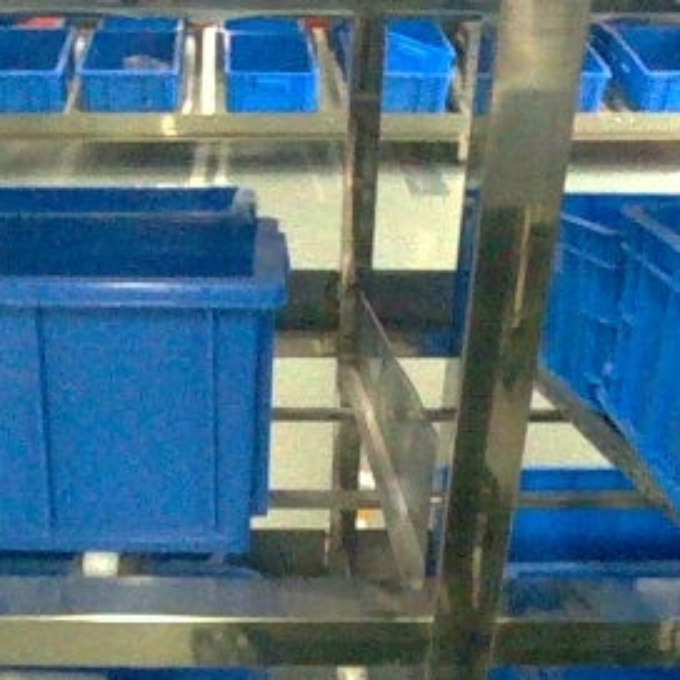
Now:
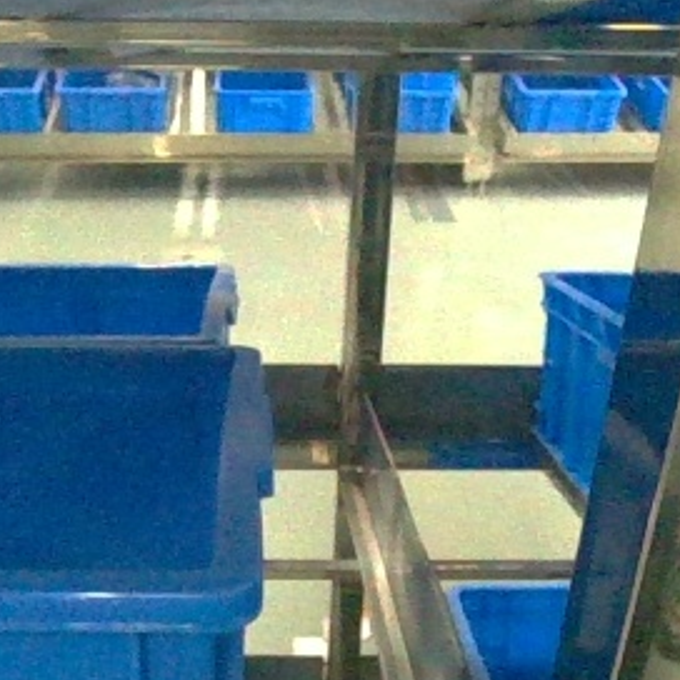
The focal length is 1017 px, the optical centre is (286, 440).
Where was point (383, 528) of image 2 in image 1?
[373, 384]
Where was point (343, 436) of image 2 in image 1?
[341, 327]
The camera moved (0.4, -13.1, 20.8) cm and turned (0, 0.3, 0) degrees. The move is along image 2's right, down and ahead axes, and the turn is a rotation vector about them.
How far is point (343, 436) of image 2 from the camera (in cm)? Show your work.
Match in image 1: (341, 327)
Lens distortion: small
Without the rotation = (341, 327) rotated by (0, -0.3, 0) degrees = (336, 327)
Shift in y = 327 − 436 = -109 px
Pixels from centre = 327 − 440 = -113 px
Depth = (focal length × move down − pixels from centre × move ahead) ÷ shift = (1017 × (-13.1) − (-113) × 20.8) ÷ (-109) = (-13322.7 − (-2350.4)) ÷ (-109) = -10972.3 ÷ (-109) = 100.7 cm
